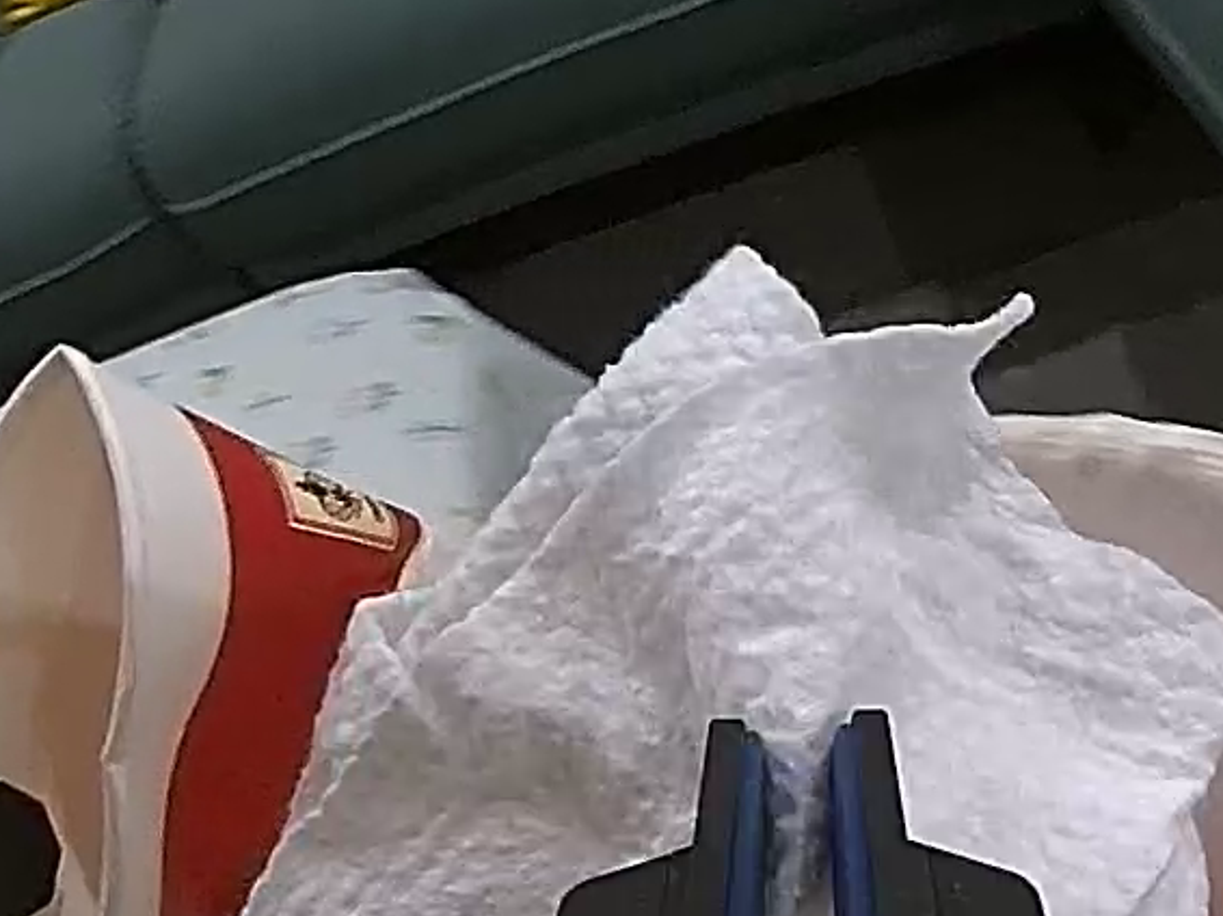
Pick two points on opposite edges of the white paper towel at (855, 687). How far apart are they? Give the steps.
Physical size ≈ 9.9 cm
Endpoints: (375, 600), (1217, 753)
Size in the image = √((1217 - 375)² + (753 - 600)²) = 856 px
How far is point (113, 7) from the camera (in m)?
0.946
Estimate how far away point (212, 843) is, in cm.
15.0
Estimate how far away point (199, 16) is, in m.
0.885
